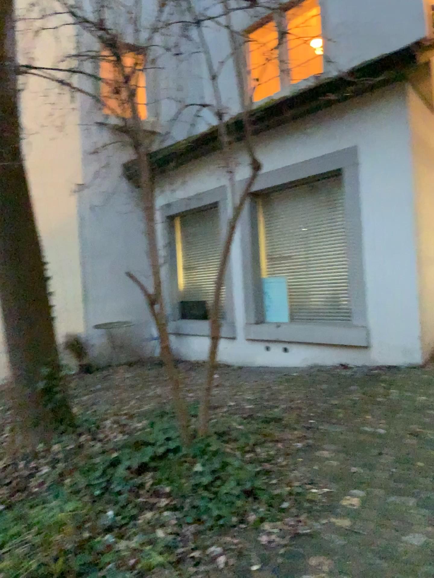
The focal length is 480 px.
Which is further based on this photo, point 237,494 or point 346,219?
point 346,219

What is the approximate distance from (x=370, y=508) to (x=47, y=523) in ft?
4.84

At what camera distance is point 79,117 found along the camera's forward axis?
3.29 m

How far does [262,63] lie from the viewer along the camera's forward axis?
3.31 m

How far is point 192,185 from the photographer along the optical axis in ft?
12.0

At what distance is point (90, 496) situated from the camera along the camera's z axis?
8.23 ft

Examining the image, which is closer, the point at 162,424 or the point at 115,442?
the point at 115,442

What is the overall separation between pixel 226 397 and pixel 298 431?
1.03 meters

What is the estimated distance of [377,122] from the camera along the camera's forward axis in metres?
4.70

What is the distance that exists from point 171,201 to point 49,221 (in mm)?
900

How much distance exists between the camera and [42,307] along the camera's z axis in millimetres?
3375

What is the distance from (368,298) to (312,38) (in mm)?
2969

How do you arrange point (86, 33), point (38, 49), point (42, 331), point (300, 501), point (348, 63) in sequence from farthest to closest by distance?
point (42, 331) > point (38, 49) > point (86, 33) > point (348, 63) > point (300, 501)

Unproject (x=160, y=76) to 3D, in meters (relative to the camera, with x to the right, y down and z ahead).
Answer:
(-0.35, -1.28, 2.99)

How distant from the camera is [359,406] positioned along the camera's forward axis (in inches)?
147

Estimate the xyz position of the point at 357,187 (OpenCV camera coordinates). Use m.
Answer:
(1.40, -0.95, 4.78)

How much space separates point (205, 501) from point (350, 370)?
2837 mm

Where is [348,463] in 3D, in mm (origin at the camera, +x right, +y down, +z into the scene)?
(766, 1046, 2789)

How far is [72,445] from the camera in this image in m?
2.97

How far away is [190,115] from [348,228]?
2.40 meters

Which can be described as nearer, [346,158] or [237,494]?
[237,494]

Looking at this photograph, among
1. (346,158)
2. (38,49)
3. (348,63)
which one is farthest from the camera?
(346,158)

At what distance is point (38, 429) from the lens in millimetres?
3307
